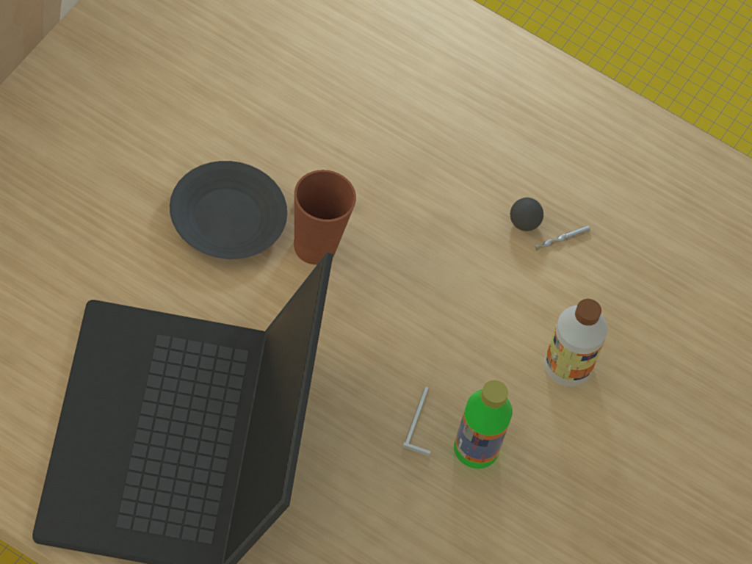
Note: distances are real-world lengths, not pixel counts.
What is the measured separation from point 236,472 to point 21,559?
0.703 m

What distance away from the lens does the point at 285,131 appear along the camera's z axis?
3.348 meters

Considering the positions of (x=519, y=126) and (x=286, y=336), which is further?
(x=519, y=126)

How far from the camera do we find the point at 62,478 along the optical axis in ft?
9.944

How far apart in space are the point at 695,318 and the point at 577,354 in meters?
0.216

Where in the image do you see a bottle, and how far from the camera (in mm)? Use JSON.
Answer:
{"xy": [576, 344], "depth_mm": 3121}

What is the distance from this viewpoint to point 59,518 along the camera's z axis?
3.003 m

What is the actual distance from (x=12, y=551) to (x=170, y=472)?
68.9 cm

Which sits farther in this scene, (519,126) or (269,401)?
(519,126)

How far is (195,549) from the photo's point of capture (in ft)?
9.857

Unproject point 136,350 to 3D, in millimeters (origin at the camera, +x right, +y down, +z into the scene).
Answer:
(-287, 82, 3134)

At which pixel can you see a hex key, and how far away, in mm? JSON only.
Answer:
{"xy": [414, 425], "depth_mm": 3135}

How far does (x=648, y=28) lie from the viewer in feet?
14.152

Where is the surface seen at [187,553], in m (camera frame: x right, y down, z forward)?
(-0.216, 0.311, 3.001)

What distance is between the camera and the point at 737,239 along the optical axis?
3348 millimetres

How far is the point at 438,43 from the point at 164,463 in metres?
0.736

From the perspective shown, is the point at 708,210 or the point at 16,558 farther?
the point at 16,558

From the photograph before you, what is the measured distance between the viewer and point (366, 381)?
3166 millimetres

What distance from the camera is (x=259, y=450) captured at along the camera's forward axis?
3003 mm
